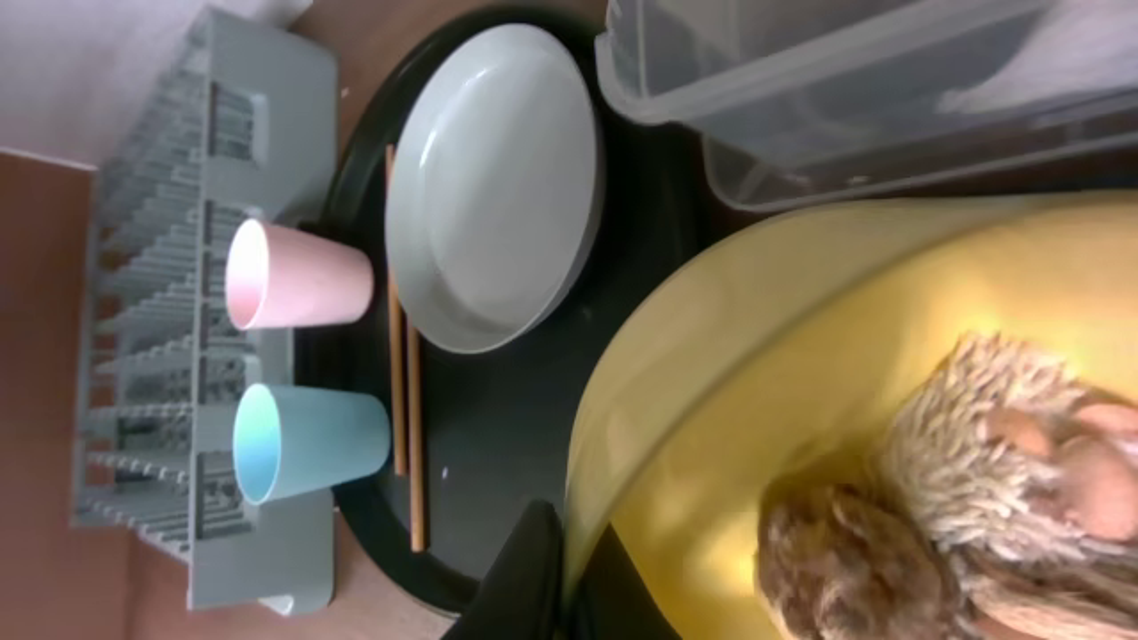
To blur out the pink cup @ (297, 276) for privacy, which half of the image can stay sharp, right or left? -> right
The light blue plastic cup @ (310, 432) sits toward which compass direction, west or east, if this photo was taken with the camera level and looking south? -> east
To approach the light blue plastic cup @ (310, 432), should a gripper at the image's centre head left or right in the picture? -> left
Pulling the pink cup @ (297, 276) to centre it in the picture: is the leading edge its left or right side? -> right
